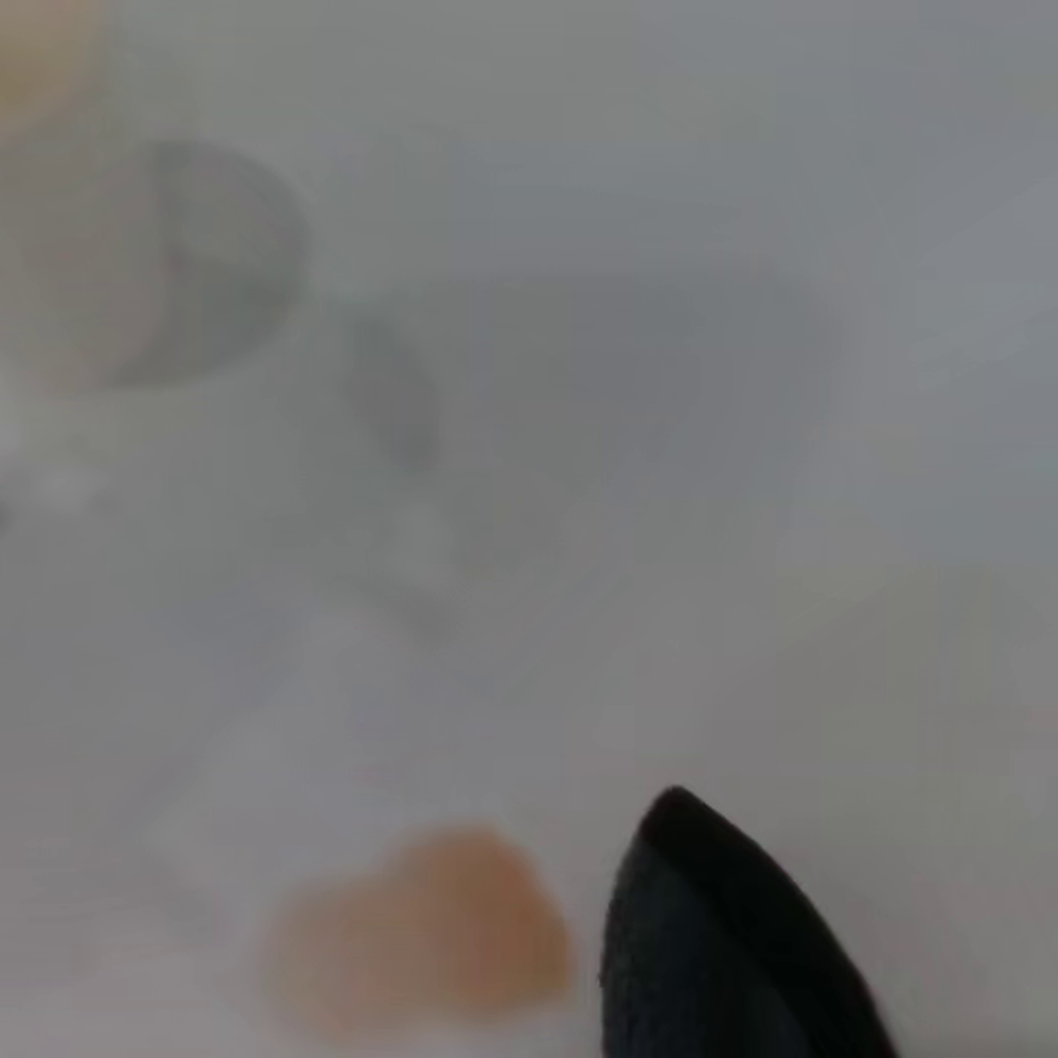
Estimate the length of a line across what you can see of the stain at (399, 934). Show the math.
Real span ≈ 5.2 cm
Opposite edges: (276, 948), (561, 916)
Span in the image = √((561 - 276)² + (948 - 916)²) = 287 px
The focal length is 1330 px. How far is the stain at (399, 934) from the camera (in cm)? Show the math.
Distance from the camera = focal length × real span / span in the image = 1330 × 5.2 / 287 = 24.1 cm
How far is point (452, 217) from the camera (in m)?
0.324
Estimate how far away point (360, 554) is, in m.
0.283
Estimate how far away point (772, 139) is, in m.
0.324
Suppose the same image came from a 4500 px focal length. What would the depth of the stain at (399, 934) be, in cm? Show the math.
Distance from the camera = focal length × real span / span in the image = 4500 × 5.2 / 287 = 81.5 cm
